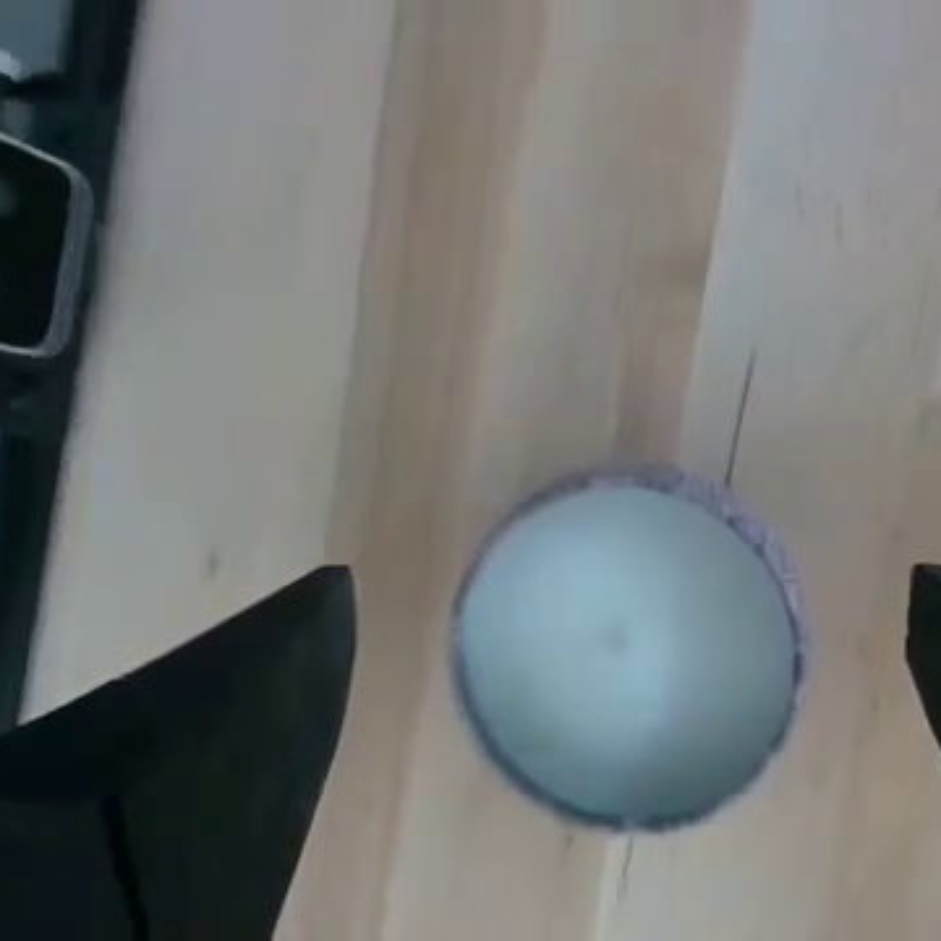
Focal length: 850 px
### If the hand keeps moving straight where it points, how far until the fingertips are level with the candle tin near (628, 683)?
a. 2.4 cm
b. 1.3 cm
a

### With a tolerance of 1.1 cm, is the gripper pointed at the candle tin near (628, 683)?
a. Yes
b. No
b

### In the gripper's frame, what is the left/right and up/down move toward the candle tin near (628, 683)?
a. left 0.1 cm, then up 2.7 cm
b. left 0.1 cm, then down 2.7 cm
b

